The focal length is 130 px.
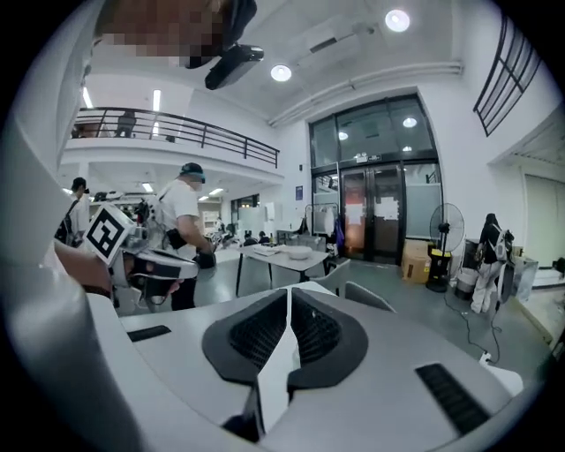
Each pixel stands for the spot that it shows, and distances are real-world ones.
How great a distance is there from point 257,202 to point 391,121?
5.166 meters

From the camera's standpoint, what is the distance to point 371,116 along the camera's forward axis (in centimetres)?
269.4

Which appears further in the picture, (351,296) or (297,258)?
(297,258)

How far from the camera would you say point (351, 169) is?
129.90 inches

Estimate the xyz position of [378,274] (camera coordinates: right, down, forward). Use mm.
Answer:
(1896, 1030, 2401)

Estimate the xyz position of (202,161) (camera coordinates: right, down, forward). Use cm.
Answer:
(-206.5, -152.9, 270.7)

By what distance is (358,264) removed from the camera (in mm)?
3047

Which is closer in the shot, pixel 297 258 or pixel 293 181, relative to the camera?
pixel 297 258

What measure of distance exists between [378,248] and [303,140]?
390.9 centimetres

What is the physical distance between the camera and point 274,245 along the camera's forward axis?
1.757 metres

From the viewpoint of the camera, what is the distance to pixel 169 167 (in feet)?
7.431

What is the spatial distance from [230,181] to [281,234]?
2.384m

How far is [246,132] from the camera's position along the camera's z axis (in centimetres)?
364.7

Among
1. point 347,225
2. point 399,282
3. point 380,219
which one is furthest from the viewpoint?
point 347,225

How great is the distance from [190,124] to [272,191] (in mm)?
3340

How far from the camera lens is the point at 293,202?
431.7 centimetres

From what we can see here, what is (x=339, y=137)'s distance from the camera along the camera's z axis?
3392 millimetres
